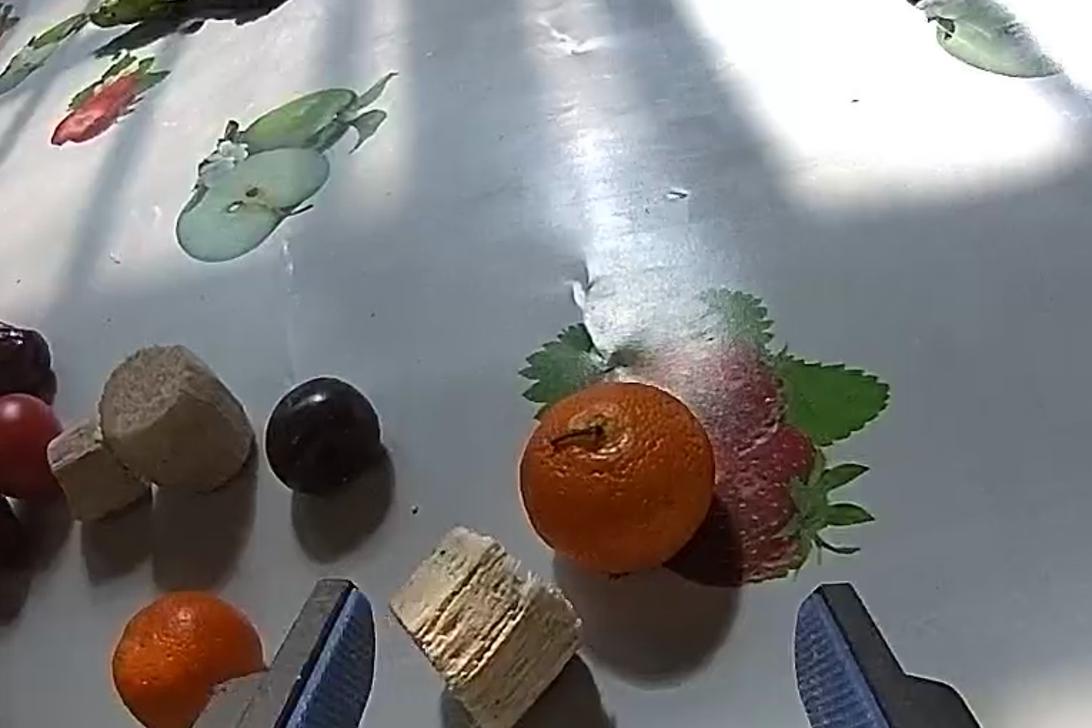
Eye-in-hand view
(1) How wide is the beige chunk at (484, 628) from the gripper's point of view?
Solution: 3.0 cm wide.
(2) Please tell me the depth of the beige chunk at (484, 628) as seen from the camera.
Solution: It's 13.6 cm away.
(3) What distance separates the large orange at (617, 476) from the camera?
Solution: Its depth is about 14.8 cm.
